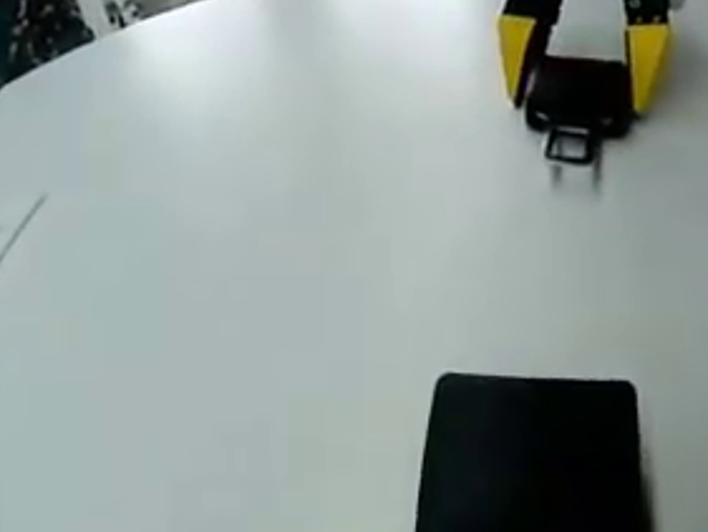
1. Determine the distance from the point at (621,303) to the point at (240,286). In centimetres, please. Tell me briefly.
The point at (240,286) lies at a distance from the point at (621,303) of about 14.8 cm.
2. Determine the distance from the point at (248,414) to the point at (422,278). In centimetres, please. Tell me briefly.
The point at (422,278) lies at a distance from the point at (248,414) of about 7.9 cm.
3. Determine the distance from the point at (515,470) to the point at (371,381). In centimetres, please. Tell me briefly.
The point at (371,381) lies at a distance from the point at (515,470) of about 7.5 cm.
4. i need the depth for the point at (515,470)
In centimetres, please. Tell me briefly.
The distance from the camera to the point at (515,470) is 10.0 cm.
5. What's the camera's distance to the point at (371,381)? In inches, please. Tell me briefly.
The distance between the lens and the point at (371,381) is 6.7 in.
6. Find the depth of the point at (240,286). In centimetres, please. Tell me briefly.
Along the camera's viewing axis, the point at (240,286) is 21.9 cm out.
